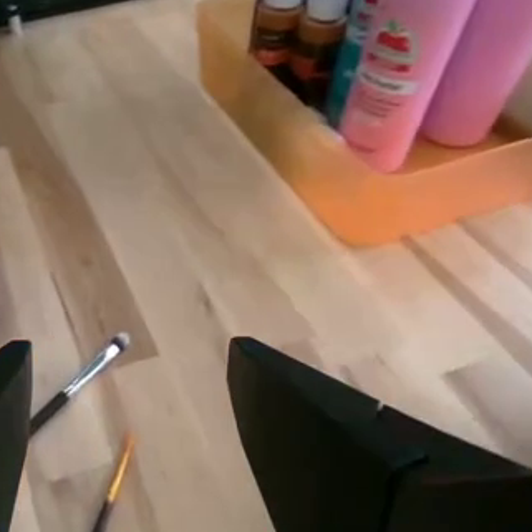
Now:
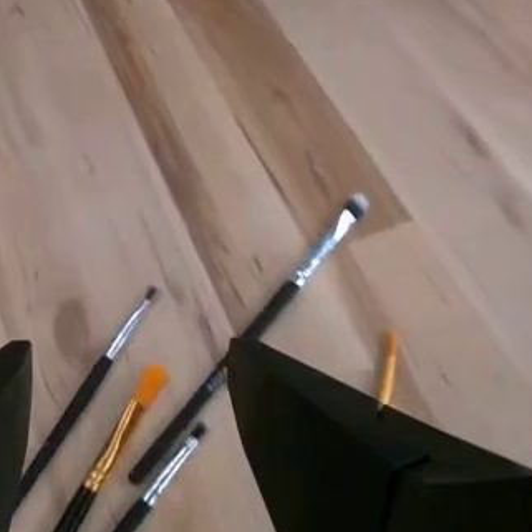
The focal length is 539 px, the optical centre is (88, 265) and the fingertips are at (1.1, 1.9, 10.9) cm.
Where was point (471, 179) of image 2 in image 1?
[202, 332]
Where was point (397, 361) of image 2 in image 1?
[130, 458]
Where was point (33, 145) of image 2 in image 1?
out of view
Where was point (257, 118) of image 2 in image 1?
[67, 276]
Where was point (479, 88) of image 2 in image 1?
[217, 271]
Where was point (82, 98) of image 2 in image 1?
out of view
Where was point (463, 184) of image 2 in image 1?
[196, 335]
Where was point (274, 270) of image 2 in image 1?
[53, 385]
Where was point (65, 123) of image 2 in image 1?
out of view
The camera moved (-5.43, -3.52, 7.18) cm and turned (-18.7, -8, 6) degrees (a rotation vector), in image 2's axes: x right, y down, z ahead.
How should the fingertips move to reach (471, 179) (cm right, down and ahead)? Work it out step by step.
Same point in image 1: (202, 332)
Lens distortion: small
Corrected for the turn = (202, 332) rotated by (18.7, 8, -6) degrees = (284, 136)
Parallax in x = 284 - 471 = -187 px
Pixels from centre = 284 - 88 = 196 px
Depth = (focal length · move right - pixels from centre · move ahead) / parallax = (539 · (-5.43) - 196 · 7.18) / (-187) = (-2926.77 - 1407.28) / (-187) = -4334.05 / (-187) = 23.2 cm
Right of the camera ≈ 16.7 cm
Down from the camera ≈ -3.7 cm
From the fingertips = (right, down, depth) - fingertips = (16.7, -3.7, 23.2) - (1.1, 1.9, 10.9) = (15.6, -5.6, 12.3) cm
Would the fingertips close on that exact spot? no
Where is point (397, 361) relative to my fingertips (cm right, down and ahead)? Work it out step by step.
Same point in image 1: (130, 458)
Lens distortion: small
Corrected for the turn = (130, 458) rotated by (18.7, 8, -6) degrees = (213, 268)
Parallax in x = 213 - 397 = -184 px
Pixels from centre = 213 - 88 = 125 px
Depth = (focal length · move right - pixels from centre · move ahead) / parallax = (539 · (-5.43) - 125 · 7.18) / (-184) = (-2926.77 - 897.5) / (-184) = -3824.27 / (-184) = 20.8 cm
Right of the camera ≈ 12.1 cm
Down from the camera ≈ 3.8 cm
From the fingertips = (right, down, depth) - fingertips = (12.1, 3.8, 20.8) - (1.1, 1.9, 10.9) = (11.0, 1.9, 9.9) cm
Would the fingertips close on that exact spot? no
